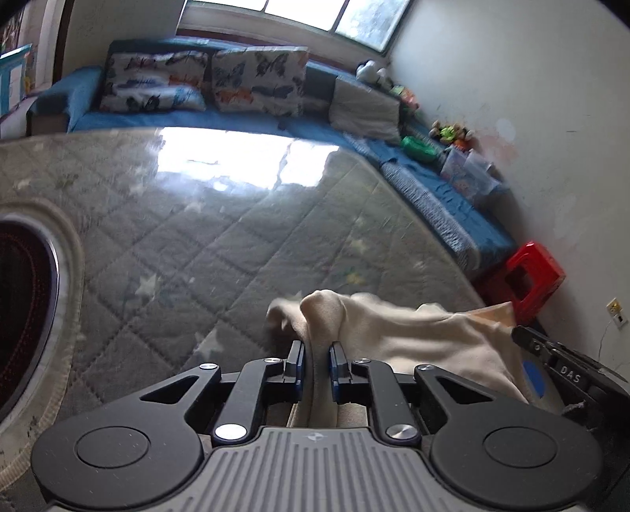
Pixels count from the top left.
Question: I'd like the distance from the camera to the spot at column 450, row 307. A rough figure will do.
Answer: That's 32 centimetres.

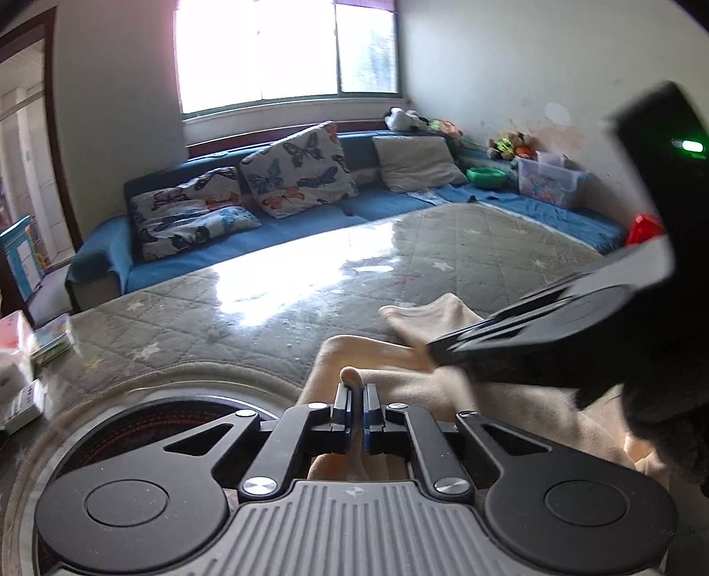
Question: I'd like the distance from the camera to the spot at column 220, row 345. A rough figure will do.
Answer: That's 27 centimetres.

